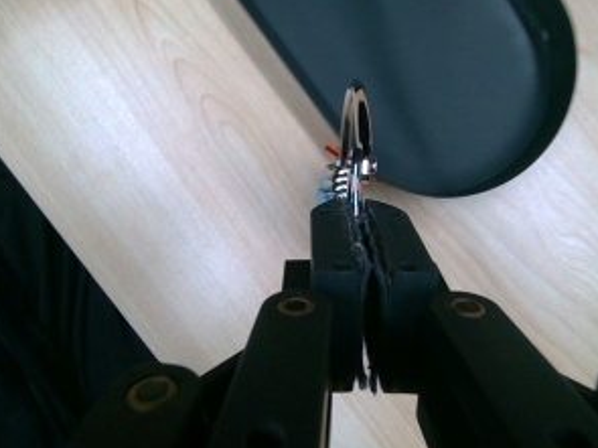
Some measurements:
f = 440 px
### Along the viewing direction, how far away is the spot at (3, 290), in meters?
It's 0.334 m away.

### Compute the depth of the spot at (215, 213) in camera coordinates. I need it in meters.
That's 0.309 m.

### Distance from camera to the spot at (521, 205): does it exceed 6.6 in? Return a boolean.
True

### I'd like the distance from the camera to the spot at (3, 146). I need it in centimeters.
Approximately 31.2 cm.

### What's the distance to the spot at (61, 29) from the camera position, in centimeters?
The depth is 30.0 cm.

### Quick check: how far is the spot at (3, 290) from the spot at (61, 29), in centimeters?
They're about 19.2 cm apart.

